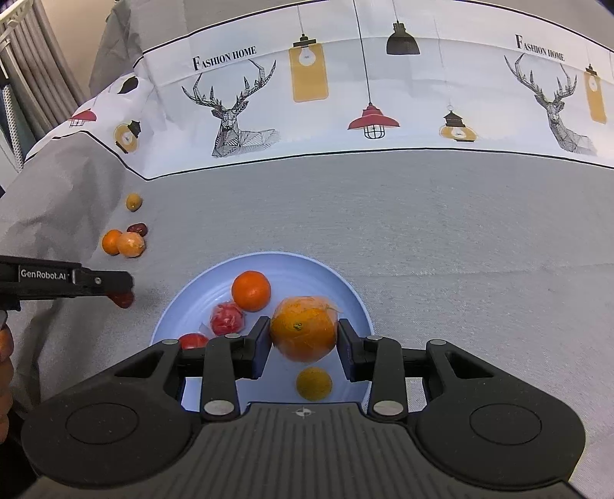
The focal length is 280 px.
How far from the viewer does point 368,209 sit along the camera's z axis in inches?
12.57

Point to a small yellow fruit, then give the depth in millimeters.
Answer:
[133,200], 410 millimeters

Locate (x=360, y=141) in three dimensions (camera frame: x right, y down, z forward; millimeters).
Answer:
(85, -173, 403)

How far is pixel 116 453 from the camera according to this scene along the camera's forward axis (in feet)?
0.112

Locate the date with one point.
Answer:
[124, 299]

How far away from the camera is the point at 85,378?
0.245m

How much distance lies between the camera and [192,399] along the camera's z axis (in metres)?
0.202

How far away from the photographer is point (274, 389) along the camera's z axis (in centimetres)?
21.6

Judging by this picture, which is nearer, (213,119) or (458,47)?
(458,47)

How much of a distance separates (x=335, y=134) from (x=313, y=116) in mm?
56

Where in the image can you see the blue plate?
(307, 269)

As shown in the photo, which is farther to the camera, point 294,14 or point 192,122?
point 192,122

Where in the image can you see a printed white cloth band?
(345, 96)

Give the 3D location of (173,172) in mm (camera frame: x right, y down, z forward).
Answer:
(-235, -151, 466)

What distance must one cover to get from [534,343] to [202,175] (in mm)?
491

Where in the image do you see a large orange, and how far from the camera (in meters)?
(303, 328), 0.130 meters

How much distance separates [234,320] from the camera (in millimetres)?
239

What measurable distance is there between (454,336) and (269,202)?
26.4cm

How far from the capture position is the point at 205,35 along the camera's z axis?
406 mm

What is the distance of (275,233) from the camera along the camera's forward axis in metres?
0.325

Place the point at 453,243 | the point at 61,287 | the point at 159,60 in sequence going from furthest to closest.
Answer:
the point at 159,60 → the point at 453,243 → the point at 61,287

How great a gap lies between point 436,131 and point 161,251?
0.437m
